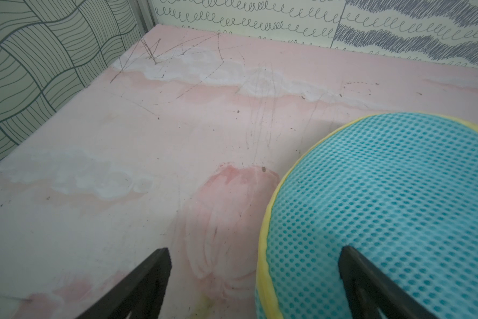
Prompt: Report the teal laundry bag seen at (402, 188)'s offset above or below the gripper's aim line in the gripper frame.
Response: Up by 2.0 centimeters.

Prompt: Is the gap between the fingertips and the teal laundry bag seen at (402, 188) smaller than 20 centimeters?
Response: Yes.

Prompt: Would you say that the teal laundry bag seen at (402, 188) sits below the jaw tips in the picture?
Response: No.

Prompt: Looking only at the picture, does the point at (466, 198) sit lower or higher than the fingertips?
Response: Higher.

